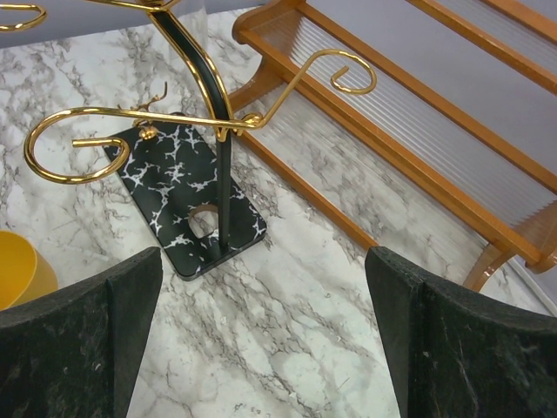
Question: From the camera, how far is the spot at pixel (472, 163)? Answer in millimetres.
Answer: roughly 504 millimetres

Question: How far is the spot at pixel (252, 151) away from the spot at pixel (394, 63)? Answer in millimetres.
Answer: roughly 256 millimetres

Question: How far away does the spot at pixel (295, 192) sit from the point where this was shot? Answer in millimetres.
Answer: roughly 552 millimetres

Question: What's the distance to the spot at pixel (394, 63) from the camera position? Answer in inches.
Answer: roughly 20 inches

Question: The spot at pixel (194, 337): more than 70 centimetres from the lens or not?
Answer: no

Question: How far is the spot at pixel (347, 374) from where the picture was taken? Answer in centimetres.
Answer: roughly 43 centimetres

